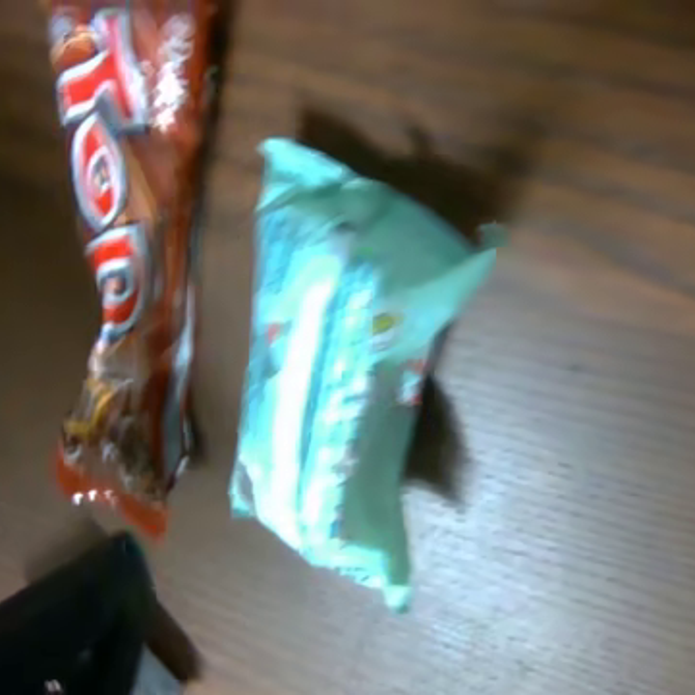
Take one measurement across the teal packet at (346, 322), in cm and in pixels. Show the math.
Physical size: about 10.0 cm
Endpoints: (291, 545), (382, 184)
Size in pixels = sqrt((382 - 291)^2 + (545 - 184)^2) = 372 px
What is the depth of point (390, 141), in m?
0.181
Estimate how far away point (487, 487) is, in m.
0.200
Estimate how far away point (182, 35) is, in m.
0.170
